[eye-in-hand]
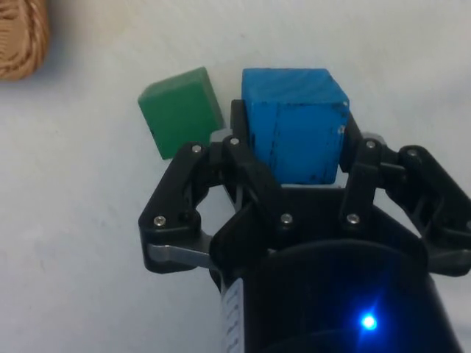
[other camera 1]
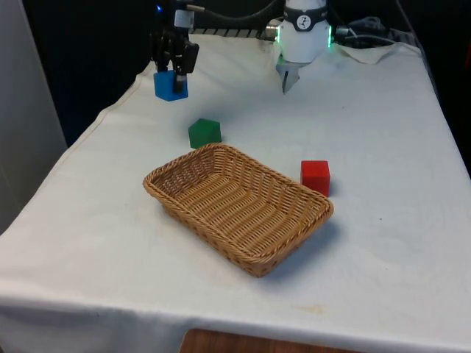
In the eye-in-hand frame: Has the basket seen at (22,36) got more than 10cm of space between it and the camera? yes
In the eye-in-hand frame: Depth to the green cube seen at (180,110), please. 32.4cm
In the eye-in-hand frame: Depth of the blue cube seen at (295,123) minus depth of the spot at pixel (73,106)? -17.2cm
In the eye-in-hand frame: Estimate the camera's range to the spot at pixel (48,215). 41.9cm
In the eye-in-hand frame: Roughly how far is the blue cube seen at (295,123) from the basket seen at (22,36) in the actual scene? 20.3cm
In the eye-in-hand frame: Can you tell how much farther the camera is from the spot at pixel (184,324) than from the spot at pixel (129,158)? 8.2cm
